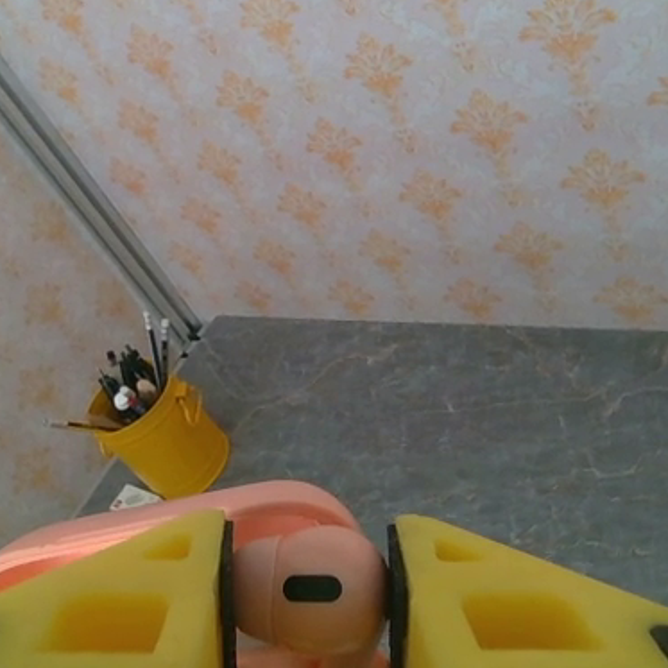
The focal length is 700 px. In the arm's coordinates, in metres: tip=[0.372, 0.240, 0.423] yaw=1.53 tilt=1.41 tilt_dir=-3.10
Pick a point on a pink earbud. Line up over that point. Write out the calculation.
Pink earbud: pixel (307, 586)
Spot straight below the gripper: (319, 549)
Offset right in the image ≈ 0.001 m
Offset up in the image ≈ -0.009 m
Image right, in the arm's axes = (cos(yaw), sin(yaw)) = (cos(1.53), sin(1.53)) = (0.041, 0.999)
Image up, in the arm's axes = (-sin(yaw), cos(yaw)) = (-0.999, 0.041)
Move = offset right × image right + offset up × image up = 0.001 × (0.041, 0.999) + (-0.009) × (-0.999, 0.041) = (0.009, 0.001) m
Goal = tip + move = (0.372, 0.240) + (0.009, 0.001) = (0.381, 0.241) m
Length of the move = √(0.009² + 0.001²) = 0.009 m
Lined up already (within 0.02 m)? 0.009 < 0.02, so yes
